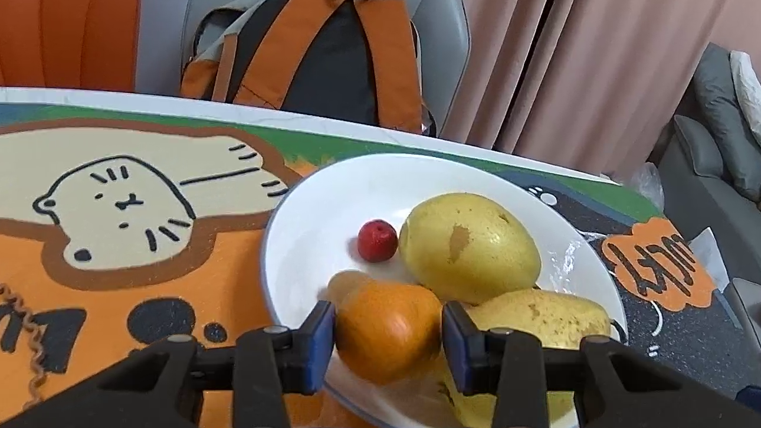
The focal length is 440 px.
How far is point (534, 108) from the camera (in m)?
1.579
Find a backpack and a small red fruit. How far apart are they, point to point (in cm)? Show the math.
Backpack: pixel (315, 51), depth ≈ 58.5 cm
Small red fruit: pixel (377, 240), depth ≈ 25.1 cm
Difference across the image ≈ 25.7 cm
Depth difference = 58.5 - 25.1 = 33.4 cm
Distance = √(difference across the image² + depth difference²) = √(25.7² + 33.4²) = 42.1 cm
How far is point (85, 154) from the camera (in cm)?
27.7
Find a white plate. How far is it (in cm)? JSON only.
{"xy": [308, 242], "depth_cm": 23.3}
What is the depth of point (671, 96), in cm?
162.1
